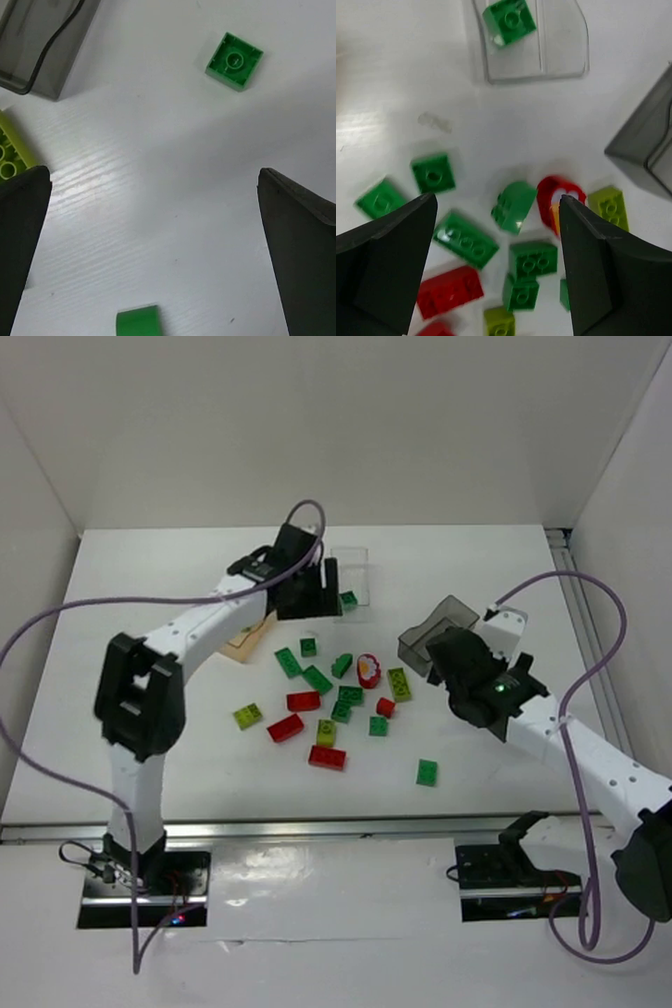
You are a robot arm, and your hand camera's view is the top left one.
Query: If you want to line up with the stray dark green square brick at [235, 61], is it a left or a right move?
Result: The stray dark green square brick at [235, 61]? right.
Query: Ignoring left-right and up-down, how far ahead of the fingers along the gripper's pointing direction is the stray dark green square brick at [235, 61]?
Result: About 14.0 cm, forward only.
